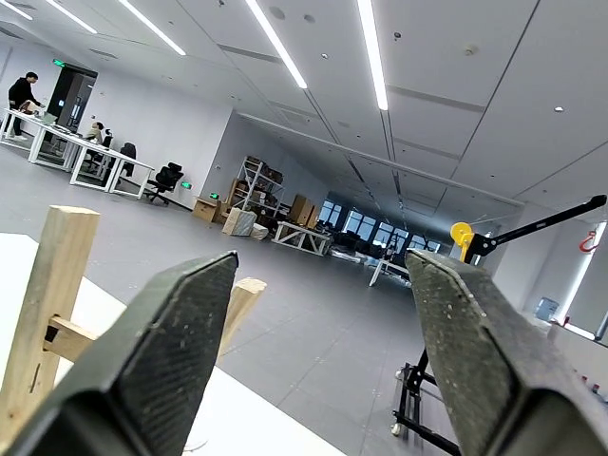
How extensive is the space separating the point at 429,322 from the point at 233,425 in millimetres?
422

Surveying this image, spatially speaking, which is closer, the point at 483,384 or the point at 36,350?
the point at 483,384

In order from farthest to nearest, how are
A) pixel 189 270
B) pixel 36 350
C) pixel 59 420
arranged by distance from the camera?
pixel 36 350 → pixel 189 270 → pixel 59 420

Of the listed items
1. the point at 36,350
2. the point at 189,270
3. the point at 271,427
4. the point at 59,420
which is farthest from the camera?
the point at 271,427

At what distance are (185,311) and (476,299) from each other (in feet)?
0.215

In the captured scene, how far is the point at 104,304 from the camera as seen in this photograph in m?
0.553

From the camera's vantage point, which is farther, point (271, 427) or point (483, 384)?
point (271, 427)

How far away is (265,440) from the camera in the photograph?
40.1 cm

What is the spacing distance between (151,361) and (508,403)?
0.222 ft

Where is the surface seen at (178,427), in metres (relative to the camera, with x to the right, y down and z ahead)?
(-0.031, 0.042, 0.066)

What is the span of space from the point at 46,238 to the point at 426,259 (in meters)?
0.246

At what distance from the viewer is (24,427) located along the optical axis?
0.042 metres

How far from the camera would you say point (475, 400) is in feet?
0.203

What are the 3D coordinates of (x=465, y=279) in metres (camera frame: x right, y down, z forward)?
(0.036, 0.009, 0.068)

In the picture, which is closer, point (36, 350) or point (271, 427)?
point (36, 350)

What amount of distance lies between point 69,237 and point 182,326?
20.1 cm

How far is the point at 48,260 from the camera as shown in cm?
20.0

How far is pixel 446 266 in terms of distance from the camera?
0.075 m

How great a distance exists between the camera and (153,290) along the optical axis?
66 millimetres

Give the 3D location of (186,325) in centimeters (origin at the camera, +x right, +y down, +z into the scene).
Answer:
(-3.0, 2.0, 6.8)

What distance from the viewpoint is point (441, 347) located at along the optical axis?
0.251ft

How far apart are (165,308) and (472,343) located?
66 millimetres

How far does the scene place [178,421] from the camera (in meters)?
0.066
